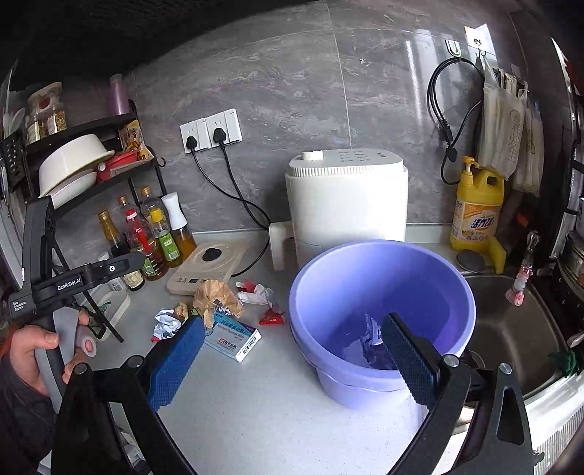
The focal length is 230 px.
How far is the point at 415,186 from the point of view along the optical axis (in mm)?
479

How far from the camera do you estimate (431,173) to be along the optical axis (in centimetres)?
45.0

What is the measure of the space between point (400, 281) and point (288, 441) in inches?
10.44

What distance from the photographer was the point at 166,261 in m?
0.609

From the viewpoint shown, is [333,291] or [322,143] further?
[322,143]

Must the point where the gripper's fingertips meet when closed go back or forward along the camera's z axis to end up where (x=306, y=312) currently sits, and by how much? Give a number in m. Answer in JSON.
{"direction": "forward", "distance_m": 0.110}

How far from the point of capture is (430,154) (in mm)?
426

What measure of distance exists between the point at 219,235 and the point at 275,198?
0.220 metres

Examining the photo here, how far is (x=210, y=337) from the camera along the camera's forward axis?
359 mm

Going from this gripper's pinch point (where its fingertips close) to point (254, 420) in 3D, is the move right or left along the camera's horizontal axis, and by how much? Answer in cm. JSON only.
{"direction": "left", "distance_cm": 5.4}

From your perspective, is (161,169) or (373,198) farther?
(161,169)

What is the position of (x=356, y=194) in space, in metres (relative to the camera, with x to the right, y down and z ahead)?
(0.089, -0.077, 0.293)

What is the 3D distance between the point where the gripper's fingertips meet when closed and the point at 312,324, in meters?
0.149

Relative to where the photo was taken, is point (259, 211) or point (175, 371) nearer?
point (175, 371)

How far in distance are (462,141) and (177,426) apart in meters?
0.807

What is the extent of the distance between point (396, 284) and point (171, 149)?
25.77 inches

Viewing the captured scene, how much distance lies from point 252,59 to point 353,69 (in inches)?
9.22

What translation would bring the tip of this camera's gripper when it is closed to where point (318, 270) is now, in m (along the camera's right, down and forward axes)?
(0.030, -0.012, 0.135)

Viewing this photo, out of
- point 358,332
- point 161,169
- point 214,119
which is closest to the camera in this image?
point 358,332

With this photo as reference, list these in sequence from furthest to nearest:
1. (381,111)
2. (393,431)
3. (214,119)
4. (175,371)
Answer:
(214,119) → (381,111) → (393,431) → (175,371)

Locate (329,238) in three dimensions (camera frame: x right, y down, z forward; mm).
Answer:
(57, -18, 335)

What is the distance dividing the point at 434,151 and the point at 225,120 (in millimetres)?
515

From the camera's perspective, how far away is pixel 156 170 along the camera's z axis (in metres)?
0.552

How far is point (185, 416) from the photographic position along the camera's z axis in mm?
245

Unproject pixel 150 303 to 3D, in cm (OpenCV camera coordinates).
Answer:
(-36.7, 13.7, 48.9)

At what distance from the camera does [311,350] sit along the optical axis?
0.536 feet

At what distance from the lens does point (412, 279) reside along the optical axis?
0.268 m
